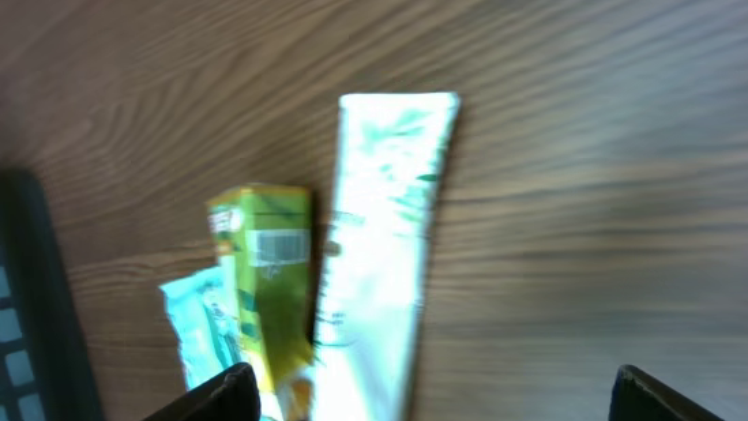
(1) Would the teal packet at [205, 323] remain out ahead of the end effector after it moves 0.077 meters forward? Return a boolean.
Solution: true
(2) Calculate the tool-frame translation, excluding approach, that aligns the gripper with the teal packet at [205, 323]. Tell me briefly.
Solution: You'd move 0.151 meters to the left and 0.108 meters down.
